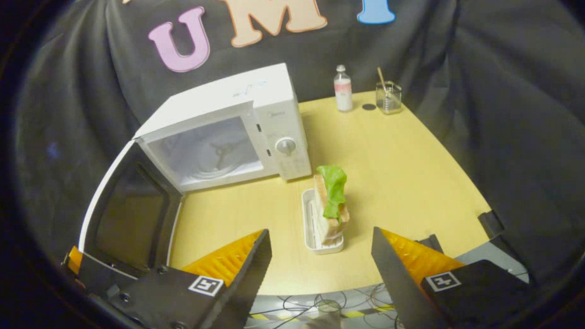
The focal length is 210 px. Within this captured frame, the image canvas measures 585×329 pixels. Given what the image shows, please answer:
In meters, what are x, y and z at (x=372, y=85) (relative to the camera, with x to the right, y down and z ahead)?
(0.328, -0.374, 0.745)

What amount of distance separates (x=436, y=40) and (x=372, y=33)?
12.27 inches

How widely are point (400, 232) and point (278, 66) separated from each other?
22.53 inches

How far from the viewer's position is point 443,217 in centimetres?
32.9

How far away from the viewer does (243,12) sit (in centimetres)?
49.8

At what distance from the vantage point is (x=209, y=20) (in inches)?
20.09

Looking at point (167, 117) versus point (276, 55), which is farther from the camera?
point (276, 55)

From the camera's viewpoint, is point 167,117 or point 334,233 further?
point 167,117

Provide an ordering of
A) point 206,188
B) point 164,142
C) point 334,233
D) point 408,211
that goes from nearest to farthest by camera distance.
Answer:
point 334,233, point 408,211, point 164,142, point 206,188

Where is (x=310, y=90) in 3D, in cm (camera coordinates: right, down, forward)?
(6.9, -34.0, 77.0)

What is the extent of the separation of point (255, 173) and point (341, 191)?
10.66 inches

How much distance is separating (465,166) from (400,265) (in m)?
1.112

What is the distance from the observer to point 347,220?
0.985 ft

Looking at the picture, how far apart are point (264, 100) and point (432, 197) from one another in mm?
430

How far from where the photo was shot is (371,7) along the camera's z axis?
0.466 meters

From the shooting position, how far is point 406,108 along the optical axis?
25.28 inches

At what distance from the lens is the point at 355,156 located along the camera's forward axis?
0.530 metres

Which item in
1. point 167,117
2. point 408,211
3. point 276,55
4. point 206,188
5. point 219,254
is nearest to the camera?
point 219,254

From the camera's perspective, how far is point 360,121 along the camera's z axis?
643mm

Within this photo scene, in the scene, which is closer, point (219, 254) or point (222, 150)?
point (219, 254)

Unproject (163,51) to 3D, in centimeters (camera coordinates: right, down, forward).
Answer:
(-56.8, -50.6, 58.3)

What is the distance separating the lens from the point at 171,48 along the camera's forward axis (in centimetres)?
57.9

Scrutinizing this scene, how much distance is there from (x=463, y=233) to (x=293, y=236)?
36.5 cm
